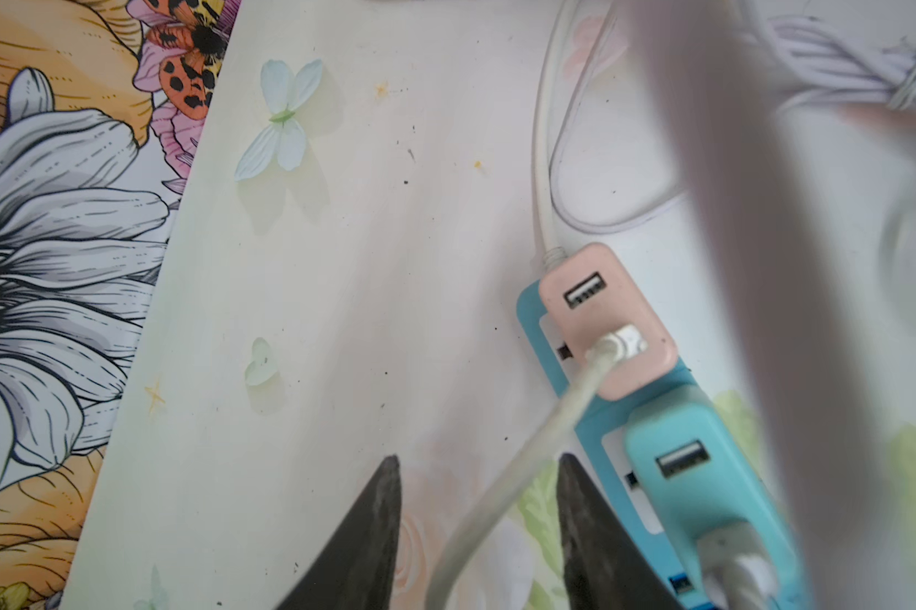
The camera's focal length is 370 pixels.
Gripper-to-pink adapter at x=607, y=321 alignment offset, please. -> Adjust 3.7cm to the right and 2.5cm up.
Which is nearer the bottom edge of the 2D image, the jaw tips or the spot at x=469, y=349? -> The jaw tips are nearer the bottom of the 2D image than the spot at x=469, y=349.
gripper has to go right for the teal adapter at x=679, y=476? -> yes
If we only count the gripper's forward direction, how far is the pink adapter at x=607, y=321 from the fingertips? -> 2.9cm forward.
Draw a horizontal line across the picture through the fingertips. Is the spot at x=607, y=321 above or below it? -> In the picture, the spot at x=607, y=321 is above the fingertips.
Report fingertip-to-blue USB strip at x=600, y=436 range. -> The blue USB strip at x=600, y=436 is 7.1cm away.
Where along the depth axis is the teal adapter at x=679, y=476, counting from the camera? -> About 9.6cm.
